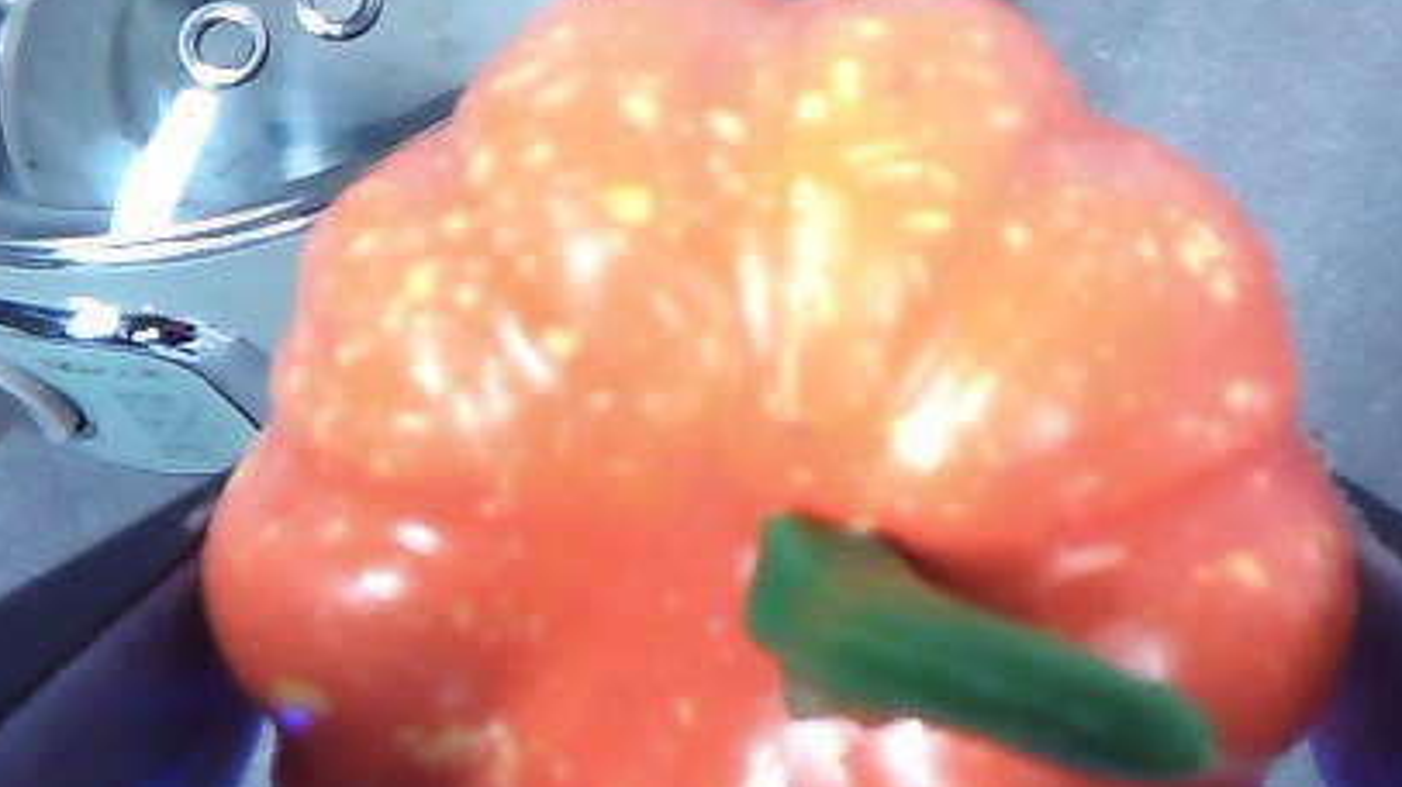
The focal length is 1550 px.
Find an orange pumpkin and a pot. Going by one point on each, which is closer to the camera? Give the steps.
Orange pumpkin: pixel (792, 302), depth ~ 9.5 cm
Pot: pixel (32, 360), depth ~ 31.2 cm
Comparison: 9.5 < 31.2
Closer to the camera: orange pumpkin
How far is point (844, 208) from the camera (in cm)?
9.7
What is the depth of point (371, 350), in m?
0.097
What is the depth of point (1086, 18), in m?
0.447
